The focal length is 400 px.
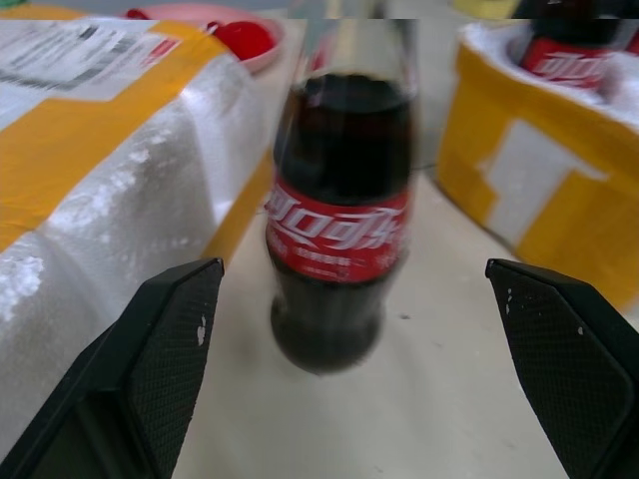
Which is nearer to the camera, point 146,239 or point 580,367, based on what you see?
point 580,367

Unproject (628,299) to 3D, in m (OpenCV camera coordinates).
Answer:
(0.167, 0.031, 0.210)

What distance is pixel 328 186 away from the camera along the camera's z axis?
0.13m

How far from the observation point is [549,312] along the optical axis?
0.08 meters

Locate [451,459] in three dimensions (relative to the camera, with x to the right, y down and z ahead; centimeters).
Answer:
(5.8, 9.5, 17.1)

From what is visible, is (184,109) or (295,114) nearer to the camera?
(295,114)

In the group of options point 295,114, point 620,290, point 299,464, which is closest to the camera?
point 295,114

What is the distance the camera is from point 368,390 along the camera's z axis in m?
0.19

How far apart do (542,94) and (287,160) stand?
14.9 cm

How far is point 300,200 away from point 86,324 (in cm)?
8.6

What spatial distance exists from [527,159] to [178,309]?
21.4 cm

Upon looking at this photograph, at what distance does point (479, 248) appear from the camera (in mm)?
263

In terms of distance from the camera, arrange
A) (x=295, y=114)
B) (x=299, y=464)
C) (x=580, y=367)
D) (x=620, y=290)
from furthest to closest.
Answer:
(x=620, y=290), (x=299, y=464), (x=295, y=114), (x=580, y=367)

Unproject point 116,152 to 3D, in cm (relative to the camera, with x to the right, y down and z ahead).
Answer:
(-7.7, -3.4, 15.0)

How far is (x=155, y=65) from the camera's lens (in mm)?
198

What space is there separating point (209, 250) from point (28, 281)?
10.2cm

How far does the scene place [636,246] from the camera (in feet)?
0.62

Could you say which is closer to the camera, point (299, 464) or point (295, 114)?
point (295, 114)

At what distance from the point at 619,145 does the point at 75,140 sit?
23.3cm

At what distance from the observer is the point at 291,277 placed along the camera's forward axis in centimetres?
16.3

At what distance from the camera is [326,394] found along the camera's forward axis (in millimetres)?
188

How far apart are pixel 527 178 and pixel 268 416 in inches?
7.51

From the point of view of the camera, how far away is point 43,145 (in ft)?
0.49
